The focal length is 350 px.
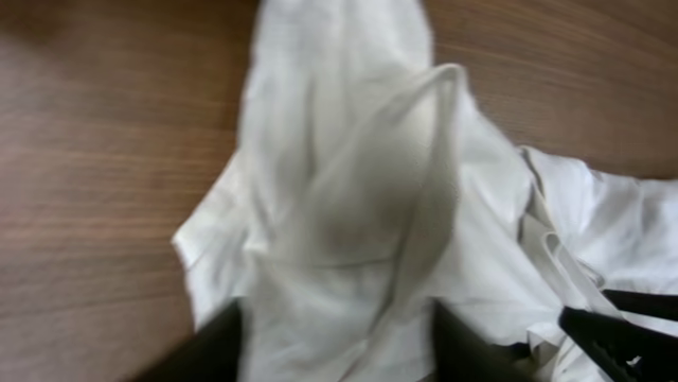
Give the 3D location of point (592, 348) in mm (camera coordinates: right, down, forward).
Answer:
(125, 77, 168)

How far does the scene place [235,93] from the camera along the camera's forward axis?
141 millimetres

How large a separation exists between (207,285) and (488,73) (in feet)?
0.60

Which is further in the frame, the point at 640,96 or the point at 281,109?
the point at 640,96

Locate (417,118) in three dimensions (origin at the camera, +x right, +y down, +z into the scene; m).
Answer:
(0.036, -0.034, 0.160)

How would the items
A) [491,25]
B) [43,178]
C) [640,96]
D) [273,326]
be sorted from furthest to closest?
[640,96] > [491,25] > [273,326] > [43,178]

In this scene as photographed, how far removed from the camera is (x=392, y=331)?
16.3 cm

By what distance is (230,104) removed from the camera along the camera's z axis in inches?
5.54

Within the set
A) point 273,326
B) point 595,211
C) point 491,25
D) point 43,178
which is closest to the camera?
point 43,178

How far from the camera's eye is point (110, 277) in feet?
0.43

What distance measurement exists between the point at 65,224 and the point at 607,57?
1.076ft

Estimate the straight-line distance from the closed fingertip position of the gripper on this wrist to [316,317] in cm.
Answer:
6.2

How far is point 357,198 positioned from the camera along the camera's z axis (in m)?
0.16

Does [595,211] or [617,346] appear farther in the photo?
[595,211]

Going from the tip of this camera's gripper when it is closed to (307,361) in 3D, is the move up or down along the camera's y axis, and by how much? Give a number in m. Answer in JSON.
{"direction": "down", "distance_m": 0.043}

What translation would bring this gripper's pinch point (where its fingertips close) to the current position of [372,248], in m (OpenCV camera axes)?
(0.016, -0.007, 0.066)

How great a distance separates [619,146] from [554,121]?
0.08m

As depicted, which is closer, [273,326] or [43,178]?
[43,178]

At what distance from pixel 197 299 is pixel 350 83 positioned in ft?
0.37

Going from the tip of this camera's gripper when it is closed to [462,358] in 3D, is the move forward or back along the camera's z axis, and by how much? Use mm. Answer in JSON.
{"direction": "back", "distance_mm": 31}

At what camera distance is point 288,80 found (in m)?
0.14

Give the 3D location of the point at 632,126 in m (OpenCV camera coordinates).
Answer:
(0.229, -0.051, 0.265)

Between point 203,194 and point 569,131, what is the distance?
236 millimetres

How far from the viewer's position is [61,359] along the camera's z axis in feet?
0.42

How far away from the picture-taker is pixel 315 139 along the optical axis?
15.0cm

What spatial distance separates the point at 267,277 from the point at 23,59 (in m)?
0.11

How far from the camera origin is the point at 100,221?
127 millimetres
